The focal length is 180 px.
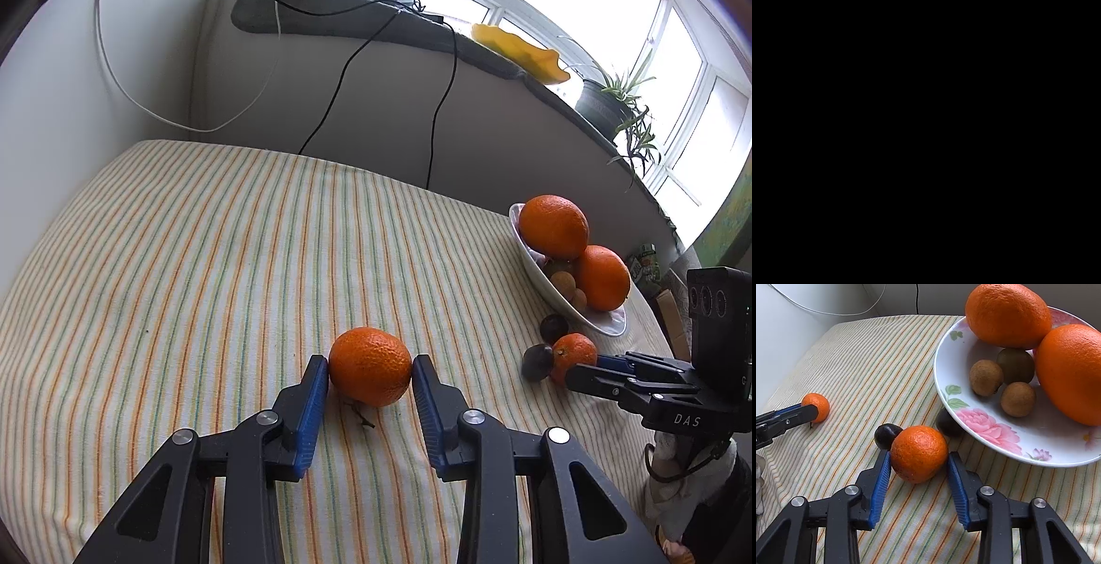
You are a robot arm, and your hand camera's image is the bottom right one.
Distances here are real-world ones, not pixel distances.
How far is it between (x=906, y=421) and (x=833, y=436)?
84 millimetres

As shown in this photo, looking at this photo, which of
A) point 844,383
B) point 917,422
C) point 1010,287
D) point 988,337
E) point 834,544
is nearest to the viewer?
point 834,544

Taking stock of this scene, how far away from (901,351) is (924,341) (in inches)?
1.25

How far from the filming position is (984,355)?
0.15m

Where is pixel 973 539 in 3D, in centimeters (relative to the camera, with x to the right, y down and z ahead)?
(2.9, 7.3, 9.5)

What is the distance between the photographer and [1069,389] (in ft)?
0.26

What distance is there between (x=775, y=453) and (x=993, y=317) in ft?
0.99

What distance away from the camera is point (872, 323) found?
0.29 meters

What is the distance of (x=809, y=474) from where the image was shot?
15.6cm

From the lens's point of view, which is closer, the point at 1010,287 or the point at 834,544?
the point at 834,544

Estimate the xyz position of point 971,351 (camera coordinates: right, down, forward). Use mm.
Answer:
(39, -65, 152)

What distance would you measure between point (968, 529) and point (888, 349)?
222mm

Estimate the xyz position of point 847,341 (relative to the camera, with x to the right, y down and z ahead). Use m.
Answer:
(-0.148, -0.151, 0.284)

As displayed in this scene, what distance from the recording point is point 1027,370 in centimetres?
11.8

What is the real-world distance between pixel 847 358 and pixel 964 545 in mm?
278

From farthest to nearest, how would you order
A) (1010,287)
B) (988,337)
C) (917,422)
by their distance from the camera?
(917,422) → (988,337) → (1010,287)

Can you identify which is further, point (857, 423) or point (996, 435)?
point (857, 423)

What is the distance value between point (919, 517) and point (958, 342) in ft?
0.48

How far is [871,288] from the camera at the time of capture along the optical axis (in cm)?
40.7

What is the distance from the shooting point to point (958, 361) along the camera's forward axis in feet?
0.48

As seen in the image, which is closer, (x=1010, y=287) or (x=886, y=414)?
(x=1010, y=287)

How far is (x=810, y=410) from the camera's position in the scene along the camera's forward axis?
168 millimetres

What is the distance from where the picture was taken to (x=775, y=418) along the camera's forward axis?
13.4cm
